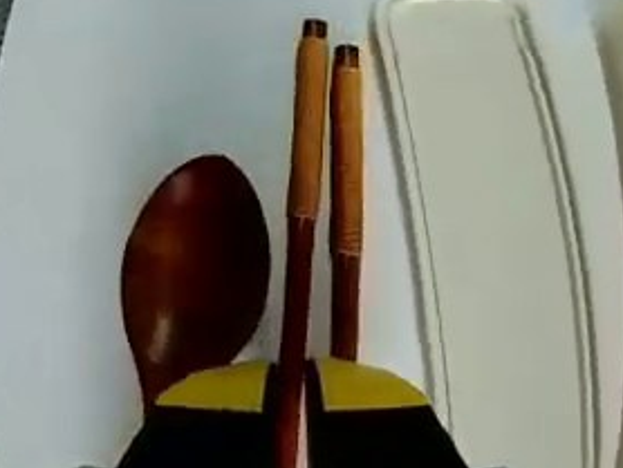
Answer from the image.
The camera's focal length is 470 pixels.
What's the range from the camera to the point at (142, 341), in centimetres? 12.1
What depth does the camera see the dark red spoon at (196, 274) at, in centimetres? 12.0
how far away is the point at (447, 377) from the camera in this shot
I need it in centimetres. 13.1
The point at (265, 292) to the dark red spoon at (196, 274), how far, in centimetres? 1.9
